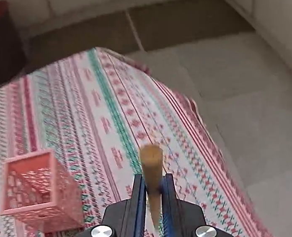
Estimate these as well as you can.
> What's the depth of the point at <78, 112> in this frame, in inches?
I'd estimate 19 in.
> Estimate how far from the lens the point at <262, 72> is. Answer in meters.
That's 0.85 m.
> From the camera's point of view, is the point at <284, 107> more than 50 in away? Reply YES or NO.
NO
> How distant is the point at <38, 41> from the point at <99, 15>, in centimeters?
Straight line: 34 cm.
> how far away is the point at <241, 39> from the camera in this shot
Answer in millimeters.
I'd say 978 mm.
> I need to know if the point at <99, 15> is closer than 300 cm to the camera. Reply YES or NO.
YES
